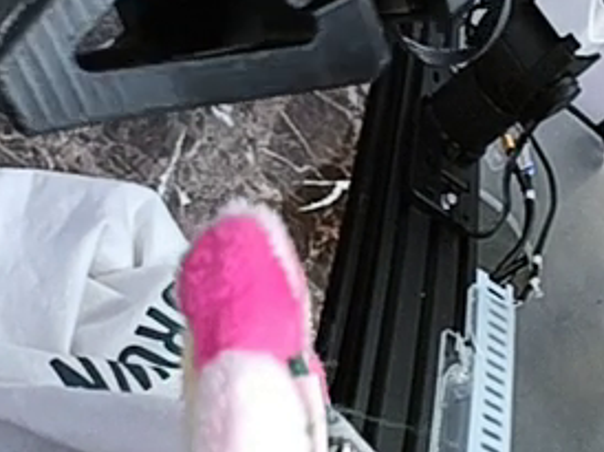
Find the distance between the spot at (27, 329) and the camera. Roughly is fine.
about 31 cm

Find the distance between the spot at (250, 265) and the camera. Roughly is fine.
about 7 cm

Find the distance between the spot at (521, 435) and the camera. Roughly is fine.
about 49 cm

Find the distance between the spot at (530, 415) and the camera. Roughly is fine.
about 51 cm

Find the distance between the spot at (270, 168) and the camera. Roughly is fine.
about 48 cm

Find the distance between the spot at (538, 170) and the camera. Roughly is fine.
about 69 cm

